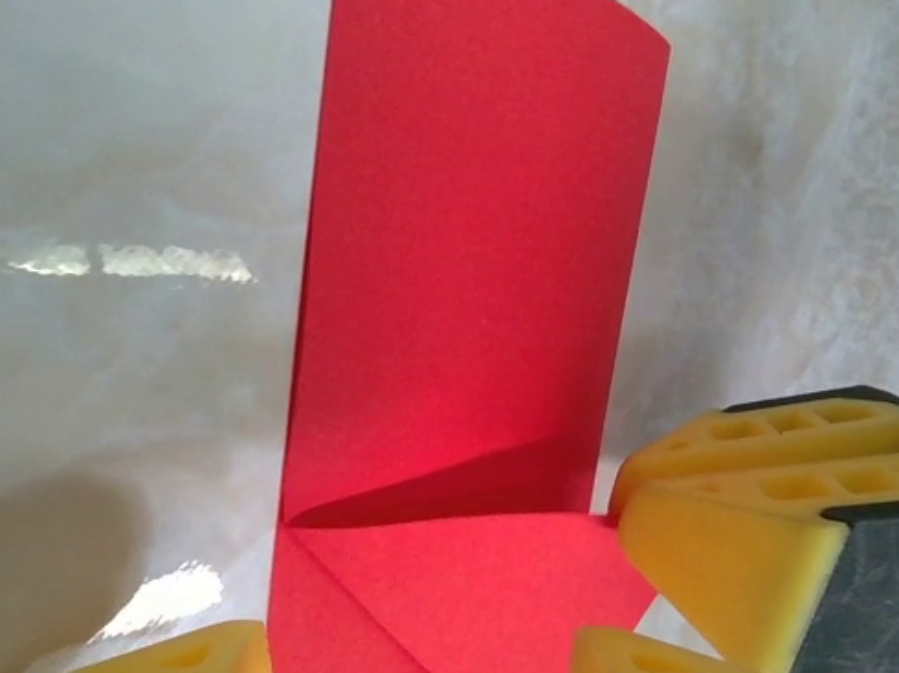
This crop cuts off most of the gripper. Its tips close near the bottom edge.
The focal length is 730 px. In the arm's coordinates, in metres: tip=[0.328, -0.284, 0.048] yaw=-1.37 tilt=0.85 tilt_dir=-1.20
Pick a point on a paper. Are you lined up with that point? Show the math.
Paper: pixel (490, 105)
Where the gripper would land if lowered straight down: (265, 566)
Offset right in the picture ~ 0.053 m
Offset up in the picture ~ 0.070 m
Picture right, in the arm's axes = (cos(yaw), sin(yaw)) = (cos(-1.37), sin(-1.37)) = (0.199, -0.980)
Picture up, in the arm's axes = (-sin(yaw), cos(yaw)) = (0.980, 0.199)
Move = offset right * picture right + offset up * picture up = 0.053 * (0.199, -0.980) + 0.070 * (0.980, 0.199) = (0.079, -0.038) m
New position = tip + move = (0.328, -0.284) + (0.079, -0.038) = (0.407, -0.322) m
Distance to move = sqrt(0.079**2 + (-0.038)**2) = 0.088 m
Lined up (within 0.02 m)? 0.088 >= 0.02, so no
